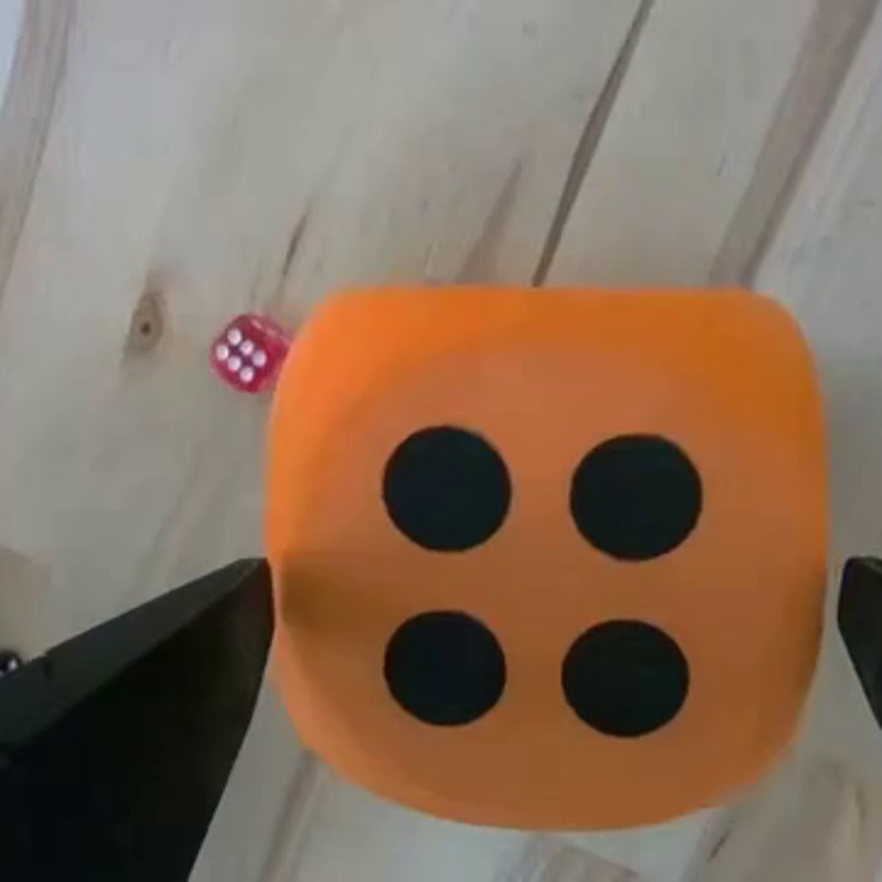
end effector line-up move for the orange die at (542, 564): left: 3 mm, up: 3 mm
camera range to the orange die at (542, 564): 110 mm
